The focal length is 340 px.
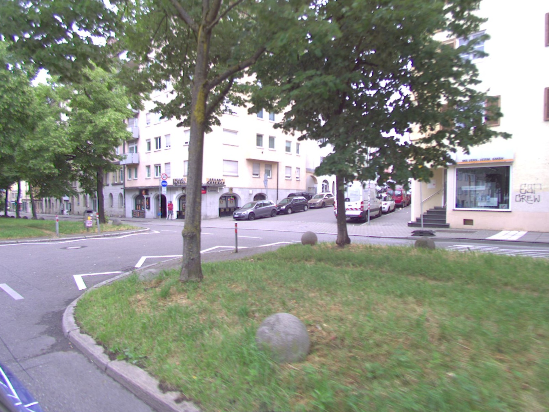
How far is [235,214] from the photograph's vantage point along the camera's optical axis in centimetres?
2722

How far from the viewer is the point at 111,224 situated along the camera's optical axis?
17.1 metres

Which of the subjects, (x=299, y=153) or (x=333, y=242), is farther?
(x=299, y=153)

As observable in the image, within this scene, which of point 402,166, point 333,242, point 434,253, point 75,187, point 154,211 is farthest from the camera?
point 154,211

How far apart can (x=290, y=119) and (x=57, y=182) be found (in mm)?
16068

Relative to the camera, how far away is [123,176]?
41.3 metres

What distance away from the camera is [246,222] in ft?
68.6

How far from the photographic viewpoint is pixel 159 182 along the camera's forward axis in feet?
101

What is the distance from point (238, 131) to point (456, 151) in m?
27.2

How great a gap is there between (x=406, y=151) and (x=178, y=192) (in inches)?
1165

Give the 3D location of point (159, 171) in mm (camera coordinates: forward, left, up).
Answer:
(35592, 12028, 3508)

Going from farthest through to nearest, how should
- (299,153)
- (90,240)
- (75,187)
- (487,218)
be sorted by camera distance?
1. (299,153)
2. (75,187)
3. (487,218)
4. (90,240)

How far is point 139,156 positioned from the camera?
3830 cm

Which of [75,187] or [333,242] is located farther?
[75,187]

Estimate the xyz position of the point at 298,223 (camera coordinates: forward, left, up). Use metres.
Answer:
(19.96, -1.41, -0.98)

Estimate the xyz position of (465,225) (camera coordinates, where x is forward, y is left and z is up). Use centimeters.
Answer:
(1612, -896, -89)

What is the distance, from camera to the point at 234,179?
104 ft

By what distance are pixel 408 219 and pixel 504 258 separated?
51.0 feet

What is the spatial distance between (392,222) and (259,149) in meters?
17.2

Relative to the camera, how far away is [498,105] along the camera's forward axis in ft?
18.9

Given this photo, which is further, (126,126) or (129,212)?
(129,212)

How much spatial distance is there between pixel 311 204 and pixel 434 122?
27.7 m

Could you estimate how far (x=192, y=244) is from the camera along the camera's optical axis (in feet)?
33.7
